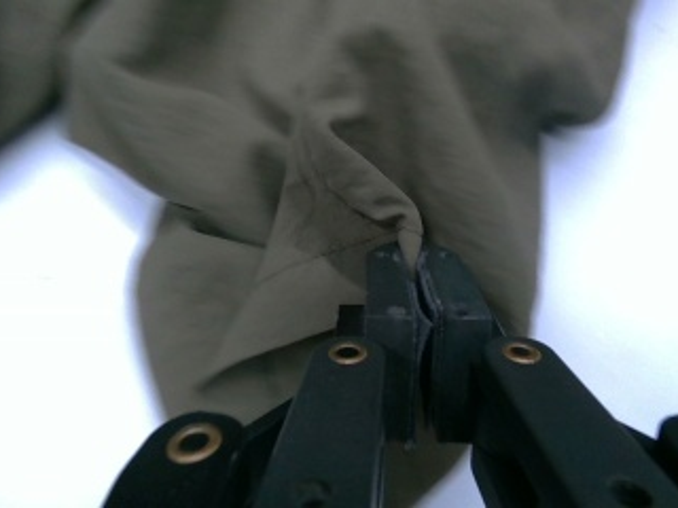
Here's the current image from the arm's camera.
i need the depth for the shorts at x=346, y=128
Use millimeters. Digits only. 132
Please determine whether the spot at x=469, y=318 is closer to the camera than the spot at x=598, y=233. Yes.
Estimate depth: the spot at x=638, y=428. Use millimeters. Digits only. 148
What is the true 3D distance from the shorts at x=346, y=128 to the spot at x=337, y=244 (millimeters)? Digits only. 34
